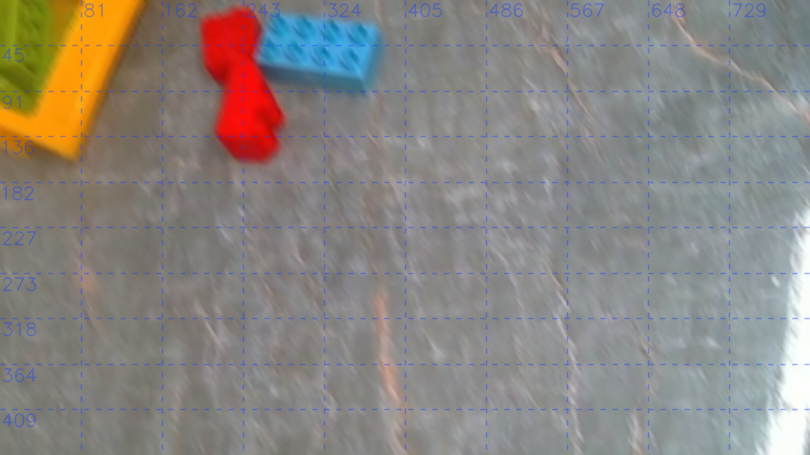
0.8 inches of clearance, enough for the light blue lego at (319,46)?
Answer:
No.
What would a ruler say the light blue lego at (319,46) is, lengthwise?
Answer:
2.6 inches.
